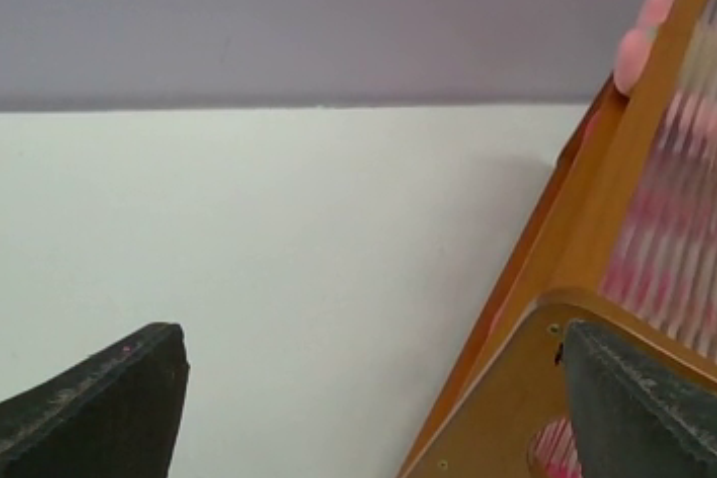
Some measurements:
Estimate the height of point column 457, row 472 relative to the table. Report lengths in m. Roughly 0.155 m.
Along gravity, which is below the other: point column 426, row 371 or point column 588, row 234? Point column 426, row 371.
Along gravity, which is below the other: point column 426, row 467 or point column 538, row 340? Point column 426, row 467.
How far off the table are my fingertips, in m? Roughly 0.403 m.
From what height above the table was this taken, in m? Roughly 0.524 m.
